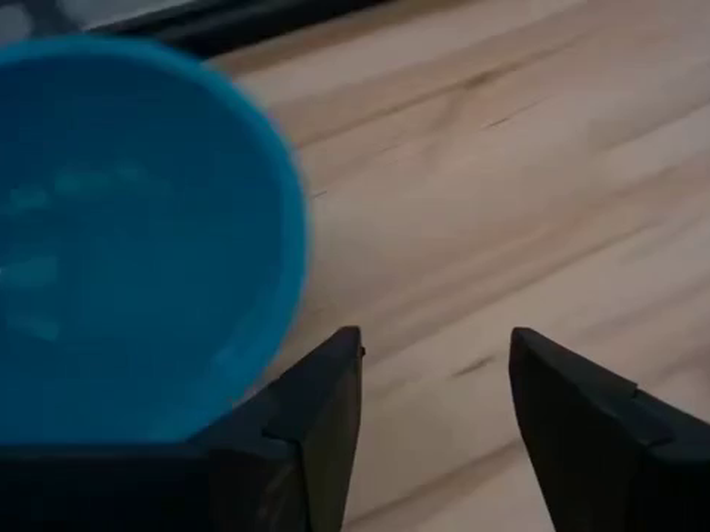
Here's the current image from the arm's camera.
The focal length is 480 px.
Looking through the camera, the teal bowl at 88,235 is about 23.2 cm away.
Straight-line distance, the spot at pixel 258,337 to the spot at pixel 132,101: 11.8 cm.
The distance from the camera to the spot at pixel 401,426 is 21.3 cm.
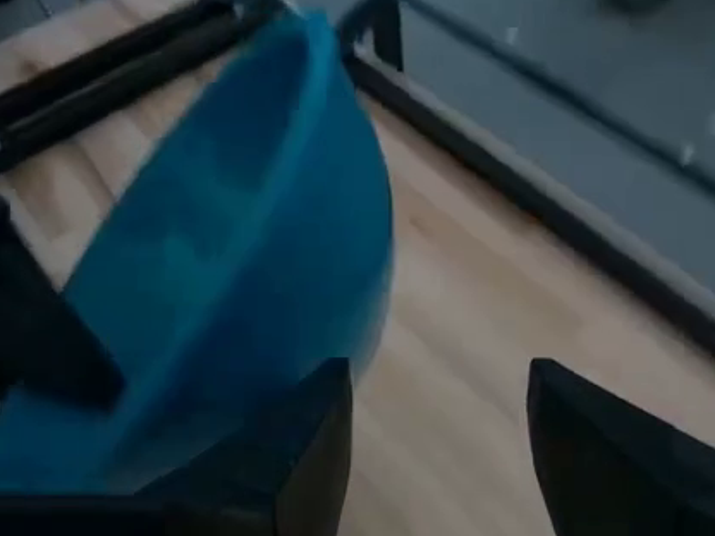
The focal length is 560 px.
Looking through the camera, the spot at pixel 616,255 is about 38.7 cm away.
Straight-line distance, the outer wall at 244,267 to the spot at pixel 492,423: 27.7 cm.
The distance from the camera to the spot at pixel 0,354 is 17.7 cm.
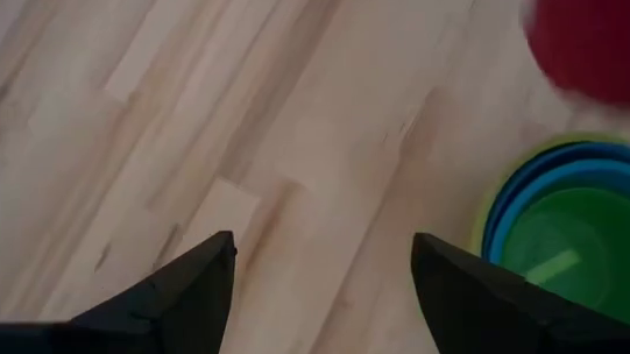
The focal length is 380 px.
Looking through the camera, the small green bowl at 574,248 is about 28.4 cm away.
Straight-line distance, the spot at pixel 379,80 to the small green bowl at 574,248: 20.4 cm.
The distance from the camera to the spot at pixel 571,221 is 28.4 cm.
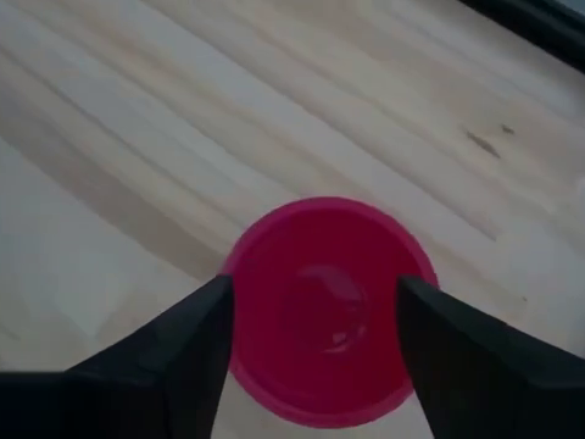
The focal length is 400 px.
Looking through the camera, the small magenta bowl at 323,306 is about 23.9 cm away.
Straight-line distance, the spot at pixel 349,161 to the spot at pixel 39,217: 21.4 cm.
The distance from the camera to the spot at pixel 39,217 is 26.3 cm.
